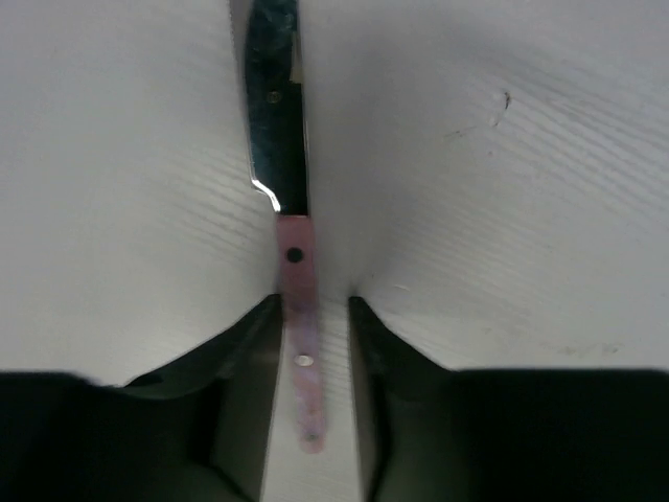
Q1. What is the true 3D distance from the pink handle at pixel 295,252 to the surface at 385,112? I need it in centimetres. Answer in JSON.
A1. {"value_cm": 5.3}

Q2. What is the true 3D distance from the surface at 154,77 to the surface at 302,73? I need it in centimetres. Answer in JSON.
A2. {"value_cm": 4.2}

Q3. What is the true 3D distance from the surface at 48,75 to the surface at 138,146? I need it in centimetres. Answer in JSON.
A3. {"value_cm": 2.9}

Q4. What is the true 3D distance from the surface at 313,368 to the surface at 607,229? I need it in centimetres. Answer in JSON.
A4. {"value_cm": 11.6}

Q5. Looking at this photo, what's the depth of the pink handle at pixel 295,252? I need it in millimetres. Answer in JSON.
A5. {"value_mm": 137}

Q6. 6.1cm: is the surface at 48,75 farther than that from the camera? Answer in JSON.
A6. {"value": true}

